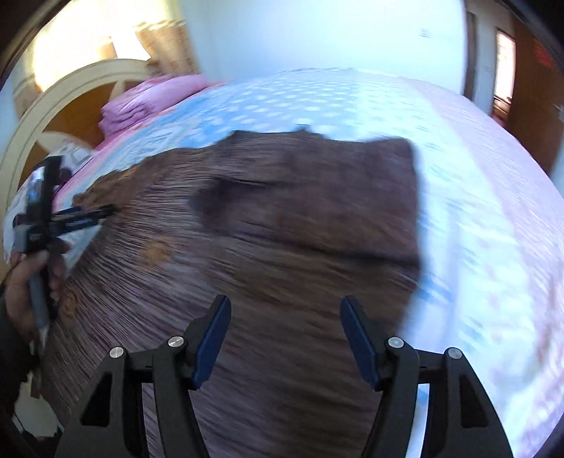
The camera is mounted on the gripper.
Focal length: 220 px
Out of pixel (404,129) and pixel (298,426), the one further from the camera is pixel (404,129).
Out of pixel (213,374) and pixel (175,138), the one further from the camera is pixel (175,138).
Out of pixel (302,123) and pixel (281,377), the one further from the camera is pixel (302,123).
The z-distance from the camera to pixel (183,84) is 87.9 centimeters.
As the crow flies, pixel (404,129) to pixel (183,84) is 119.0 centimeters.
